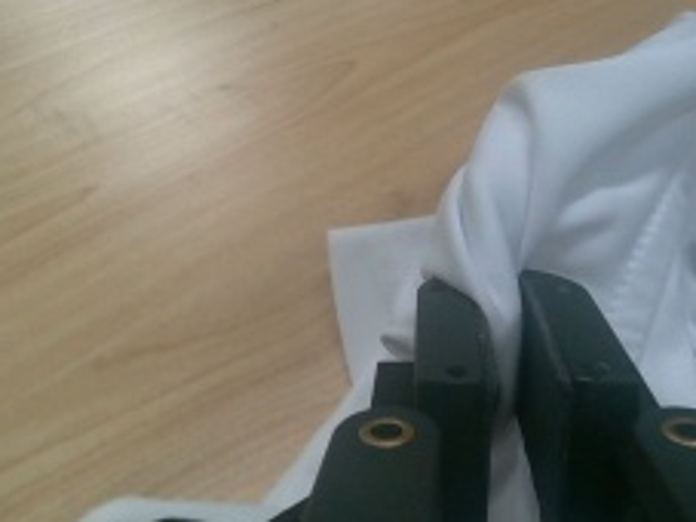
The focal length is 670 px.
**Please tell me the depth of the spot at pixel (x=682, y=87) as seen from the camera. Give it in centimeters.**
The camera is 10.2 centimeters from the spot at pixel (x=682, y=87).

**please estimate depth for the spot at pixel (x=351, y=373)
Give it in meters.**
0.171 meters.

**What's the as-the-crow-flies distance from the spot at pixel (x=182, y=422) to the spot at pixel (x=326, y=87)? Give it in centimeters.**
Around 12.7 centimeters, point to point.

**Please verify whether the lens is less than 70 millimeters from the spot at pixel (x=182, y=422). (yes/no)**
no

